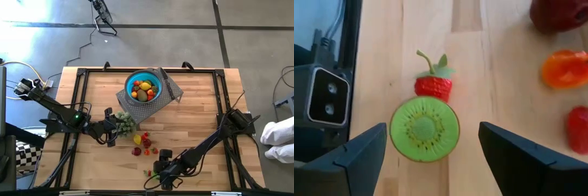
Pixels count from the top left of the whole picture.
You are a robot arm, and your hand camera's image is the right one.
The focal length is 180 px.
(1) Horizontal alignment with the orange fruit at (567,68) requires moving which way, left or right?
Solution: The orange fruit at (567,68)? right.
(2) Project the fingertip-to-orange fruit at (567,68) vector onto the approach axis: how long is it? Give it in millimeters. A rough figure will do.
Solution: 31 millimetres from the fingertips.
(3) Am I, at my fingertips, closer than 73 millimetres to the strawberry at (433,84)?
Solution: Yes
